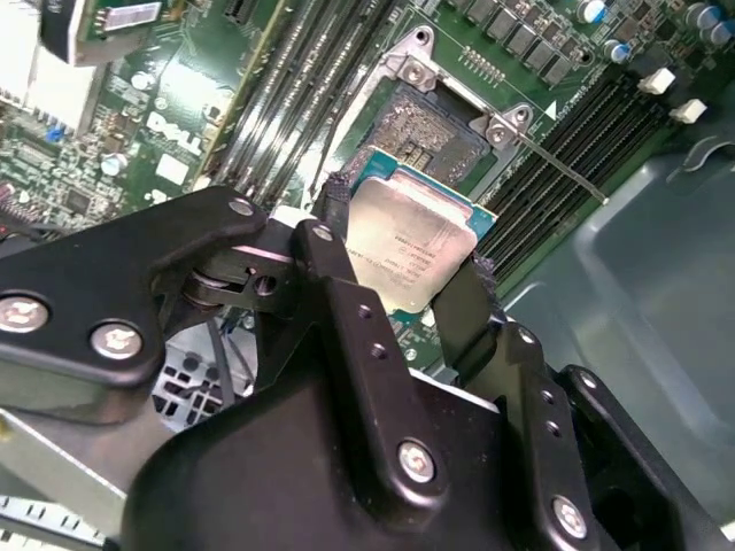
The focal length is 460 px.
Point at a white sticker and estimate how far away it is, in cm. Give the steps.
Pixel: (172, 169)
Opposite edges: (158, 162), (185, 176)
Apparent size = √((185 − 158)² + (176 − 162)²) = 30 px
True size ≈ 1.4 cm
Distance = focal length × true size ÷ apparent size = 460 × 1.4 ÷ 30 = 21.5 cm
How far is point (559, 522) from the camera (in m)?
0.07
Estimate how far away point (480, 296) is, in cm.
13.5
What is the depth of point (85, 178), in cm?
22.8
